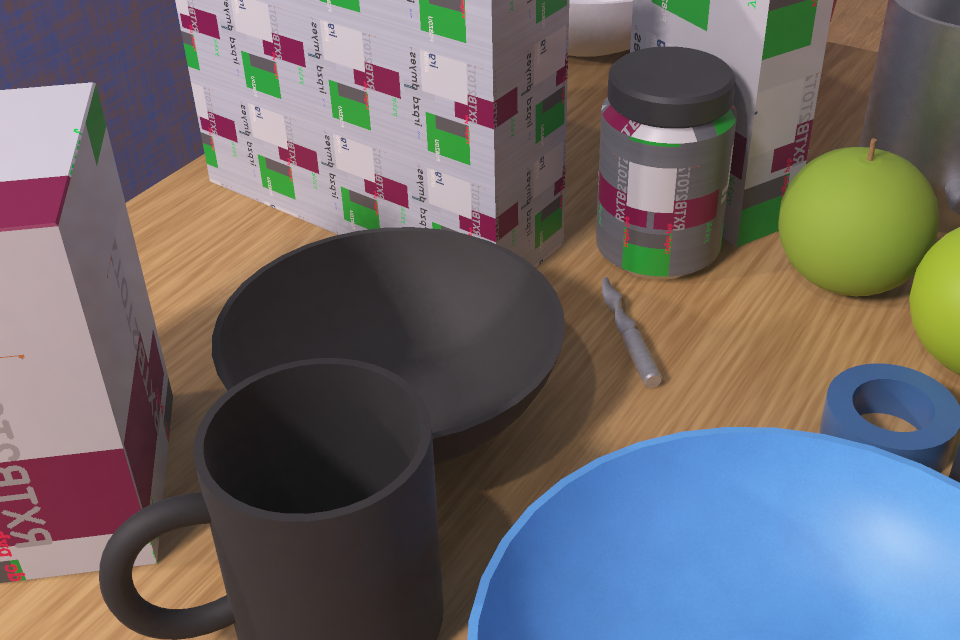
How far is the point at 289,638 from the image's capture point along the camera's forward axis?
0.366m

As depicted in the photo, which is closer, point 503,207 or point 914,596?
point 914,596

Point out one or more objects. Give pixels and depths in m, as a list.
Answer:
- bowl (405, 323): 0.531 m
- mug (303, 467): 0.414 m

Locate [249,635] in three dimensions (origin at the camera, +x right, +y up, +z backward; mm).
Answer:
(-75, -103, -379)

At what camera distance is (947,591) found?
15.38 inches

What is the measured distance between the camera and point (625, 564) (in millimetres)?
407

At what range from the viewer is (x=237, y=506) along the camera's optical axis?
337 millimetres

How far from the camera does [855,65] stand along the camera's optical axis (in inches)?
29.63

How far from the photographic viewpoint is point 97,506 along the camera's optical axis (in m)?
0.412

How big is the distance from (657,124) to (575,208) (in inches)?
4.51

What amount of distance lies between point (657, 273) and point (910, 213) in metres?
0.118

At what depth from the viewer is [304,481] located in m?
0.418

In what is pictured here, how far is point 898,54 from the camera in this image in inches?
22.25

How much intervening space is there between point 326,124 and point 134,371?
187mm

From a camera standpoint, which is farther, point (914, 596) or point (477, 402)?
point (477, 402)

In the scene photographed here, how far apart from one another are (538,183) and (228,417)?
0.227 meters

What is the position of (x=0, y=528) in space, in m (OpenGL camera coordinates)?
(-0.170, -0.074, -0.411)
